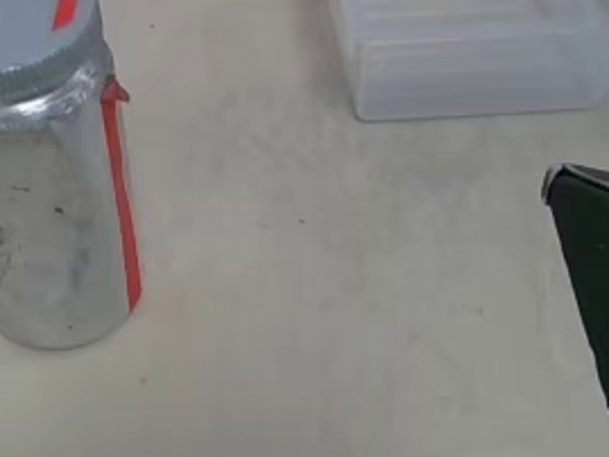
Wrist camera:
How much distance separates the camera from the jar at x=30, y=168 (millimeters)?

about 210 mm

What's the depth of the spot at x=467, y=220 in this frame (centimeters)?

about 30.5 cm

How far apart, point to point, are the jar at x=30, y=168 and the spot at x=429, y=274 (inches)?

about 5.3 in

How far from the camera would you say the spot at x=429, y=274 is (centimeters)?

about 28.9 cm

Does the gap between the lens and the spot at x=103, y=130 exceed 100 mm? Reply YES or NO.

YES

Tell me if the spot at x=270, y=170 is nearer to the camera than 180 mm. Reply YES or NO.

NO

